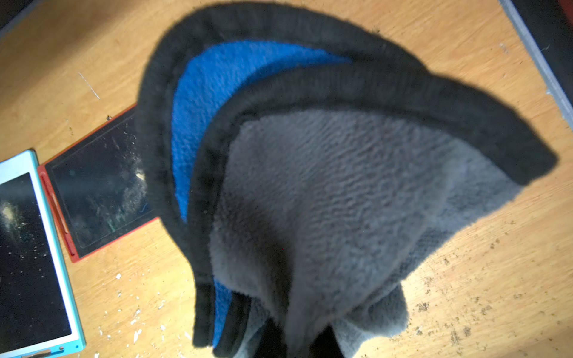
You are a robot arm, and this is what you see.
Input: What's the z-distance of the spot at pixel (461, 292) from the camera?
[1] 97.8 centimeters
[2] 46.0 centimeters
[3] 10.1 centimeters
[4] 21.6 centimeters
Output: 4
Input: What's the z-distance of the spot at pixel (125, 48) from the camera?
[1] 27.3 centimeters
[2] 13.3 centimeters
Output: 1
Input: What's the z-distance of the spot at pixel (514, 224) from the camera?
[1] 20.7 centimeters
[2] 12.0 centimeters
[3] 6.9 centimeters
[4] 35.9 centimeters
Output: 1
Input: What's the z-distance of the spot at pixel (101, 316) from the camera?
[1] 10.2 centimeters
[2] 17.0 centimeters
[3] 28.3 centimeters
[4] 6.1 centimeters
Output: 3
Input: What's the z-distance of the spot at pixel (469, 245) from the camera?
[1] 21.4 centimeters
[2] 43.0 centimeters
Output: 1
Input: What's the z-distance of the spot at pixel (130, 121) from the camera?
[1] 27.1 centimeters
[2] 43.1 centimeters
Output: 1
